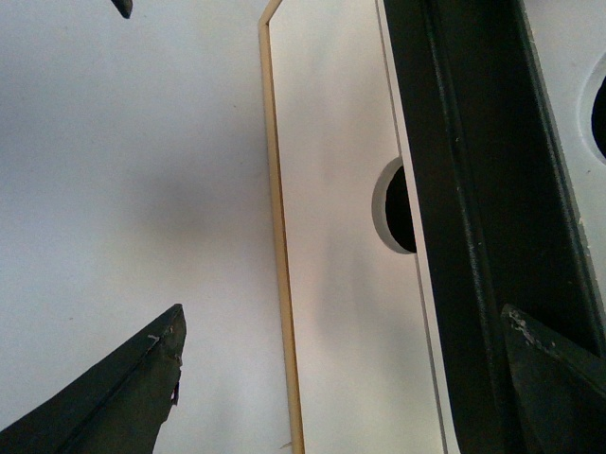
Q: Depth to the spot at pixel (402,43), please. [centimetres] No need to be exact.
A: 11 cm
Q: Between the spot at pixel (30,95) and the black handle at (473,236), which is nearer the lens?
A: the black handle at (473,236)
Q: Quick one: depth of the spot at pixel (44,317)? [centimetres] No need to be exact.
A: 18 cm
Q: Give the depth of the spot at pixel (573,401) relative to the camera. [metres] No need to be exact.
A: 0.08 m
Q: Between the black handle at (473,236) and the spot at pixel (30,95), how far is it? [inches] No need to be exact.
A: 9 in
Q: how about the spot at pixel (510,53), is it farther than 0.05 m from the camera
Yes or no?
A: yes
